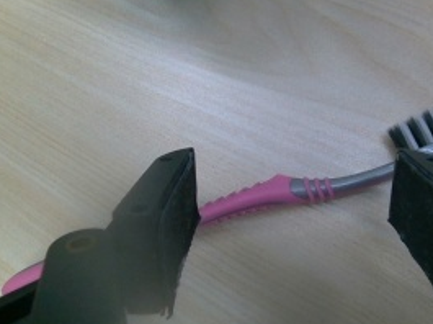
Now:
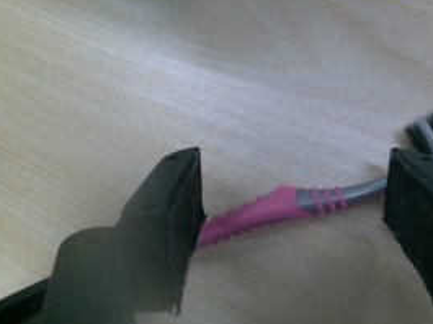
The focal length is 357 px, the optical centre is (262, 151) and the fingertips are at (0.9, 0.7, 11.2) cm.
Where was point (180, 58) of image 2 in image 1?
[198, 63]
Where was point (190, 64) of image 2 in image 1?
[206, 69]
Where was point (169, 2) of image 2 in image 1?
[191, 16]
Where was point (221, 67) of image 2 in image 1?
[233, 73]
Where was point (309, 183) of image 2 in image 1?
[302, 174]
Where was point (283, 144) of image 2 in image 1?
[282, 140]
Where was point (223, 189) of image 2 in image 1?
[227, 176]
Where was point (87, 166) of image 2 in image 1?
[113, 152]
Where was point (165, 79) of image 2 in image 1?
[184, 81]
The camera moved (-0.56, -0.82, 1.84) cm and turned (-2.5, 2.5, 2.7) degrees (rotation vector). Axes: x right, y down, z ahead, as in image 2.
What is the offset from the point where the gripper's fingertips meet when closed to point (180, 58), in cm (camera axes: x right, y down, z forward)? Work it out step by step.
In image 1: (198, 63)
Lens distortion: small
Without the rotation = (198, 63) rotated by (2.5, -2.5, -2.7) degrees = (176, 49)
Disparity in y = 49 - 58 = -9 px, too small to triangulate
Depth ≈ 13.2 cm
Right of the camera = (x - centre x) * depth / focal length = (180 - 262) * 13.2 / 357 = -3.0 cm
Down from the camera = (y - centre y) * depth / focal length = (58 - 151) * 13.2 / 357 = -3.4 cm
From the fingertips = (right, down, depth) - fingertips = (-3.0, -3.4, 13.2) - (0.9, 0.7, 11.2) = (-3.9, -4.1, 2.0) cm
Would the fingertips close on that exact spot? no
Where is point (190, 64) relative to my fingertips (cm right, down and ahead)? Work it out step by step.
In image 1: (206, 69)
Lens distortion: small
Without the rotation = (206, 69) rotated by (2.5, -2.5, -2.7) degrees = (185, 55)
Disparity in y = 55 - 64 = -9 px, too small to triangulate
Depth ≈ 13.1 cm
Right of the camera = (x - centre x) * depth / focal length = (190 - 262) * 13.1 / 357 = -2.6 cm
Down from the camera = (y - centre y) * depth / focal length = (64 - 151) * 13.1 / 357 = -3.2 cm
From the fingertips = (right, down, depth) - fingertips = (-2.6, -3.2, 13.1) - (0.9, 0.7, 11.2) = (-3.5, -3.9, 1.9) cm
Would the fingertips close on that exact spot? no
